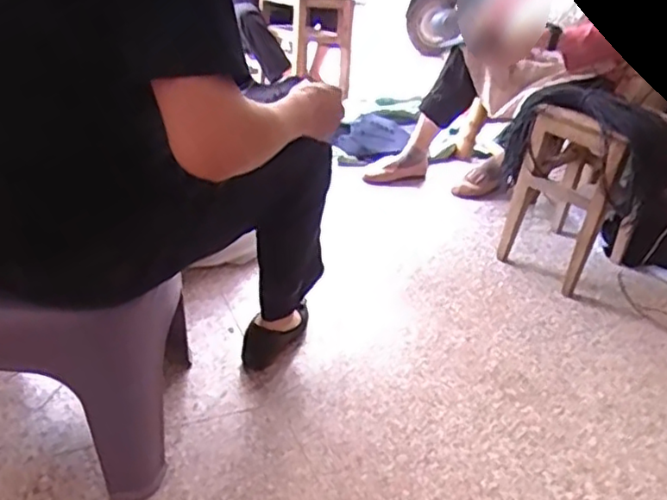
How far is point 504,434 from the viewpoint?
1156 millimetres

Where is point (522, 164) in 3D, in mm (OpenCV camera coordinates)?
(454, -206, 1553)

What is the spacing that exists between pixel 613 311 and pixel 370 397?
707mm

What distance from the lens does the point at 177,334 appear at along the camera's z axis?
118.2 centimetres

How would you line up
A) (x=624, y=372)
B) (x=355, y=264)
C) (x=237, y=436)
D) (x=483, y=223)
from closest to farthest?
1. (x=237, y=436)
2. (x=624, y=372)
3. (x=355, y=264)
4. (x=483, y=223)

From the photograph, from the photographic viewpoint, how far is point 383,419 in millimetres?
1142

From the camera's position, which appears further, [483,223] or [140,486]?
[483,223]

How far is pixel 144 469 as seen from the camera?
0.95 meters

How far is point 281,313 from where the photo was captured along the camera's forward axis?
3.820ft

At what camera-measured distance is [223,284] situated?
139.3 cm

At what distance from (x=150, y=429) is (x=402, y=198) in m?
1.18

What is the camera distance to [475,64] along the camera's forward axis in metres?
1.81

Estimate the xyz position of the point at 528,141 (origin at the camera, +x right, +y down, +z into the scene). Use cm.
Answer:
(46.0, -25.6, 152.4)

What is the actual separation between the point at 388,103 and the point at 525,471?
1652 mm

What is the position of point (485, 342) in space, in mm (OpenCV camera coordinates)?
(323, 197, 1374)

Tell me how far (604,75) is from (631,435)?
111.6cm

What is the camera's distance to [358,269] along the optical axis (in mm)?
1636

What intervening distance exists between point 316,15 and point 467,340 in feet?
6.00

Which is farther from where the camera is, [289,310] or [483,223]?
[483,223]

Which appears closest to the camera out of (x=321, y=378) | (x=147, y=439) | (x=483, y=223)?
(x=147, y=439)

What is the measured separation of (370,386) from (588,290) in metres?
0.69

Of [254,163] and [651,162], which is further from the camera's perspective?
[651,162]

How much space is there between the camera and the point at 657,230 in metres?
1.74
